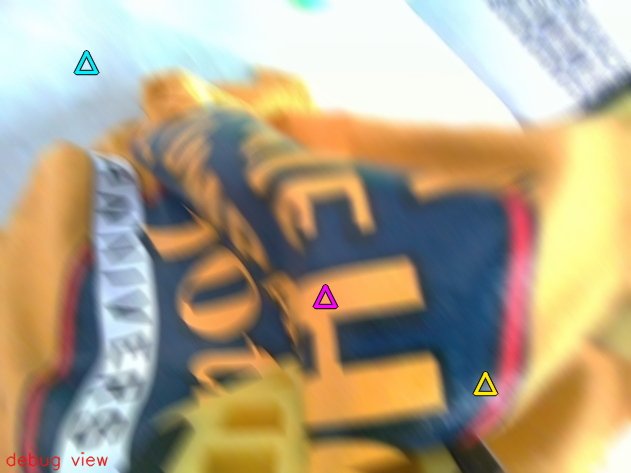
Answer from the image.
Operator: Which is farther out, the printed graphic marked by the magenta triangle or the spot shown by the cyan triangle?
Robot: The spot shown by the cyan triangle, it's more distant.
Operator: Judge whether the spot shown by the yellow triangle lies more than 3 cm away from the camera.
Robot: Yes.
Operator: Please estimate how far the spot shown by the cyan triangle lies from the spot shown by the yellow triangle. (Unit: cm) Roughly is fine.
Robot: Roughly 25 cm.
